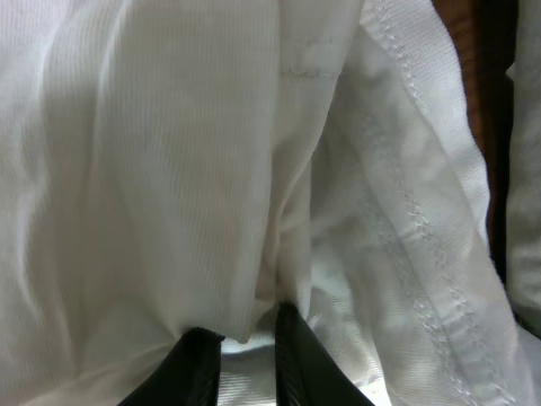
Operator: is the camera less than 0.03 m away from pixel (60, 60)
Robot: No
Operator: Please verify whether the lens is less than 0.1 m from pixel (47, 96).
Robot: Yes
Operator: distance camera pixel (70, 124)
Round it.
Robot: Approx. 0.07 m
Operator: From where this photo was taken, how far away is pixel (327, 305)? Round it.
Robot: Approx. 0.09 m
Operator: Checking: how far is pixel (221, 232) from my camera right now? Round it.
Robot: Approx. 0.08 m
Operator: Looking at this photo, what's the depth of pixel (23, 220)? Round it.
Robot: Approx. 0.08 m
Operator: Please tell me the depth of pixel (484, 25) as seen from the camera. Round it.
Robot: Approx. 0.08 m
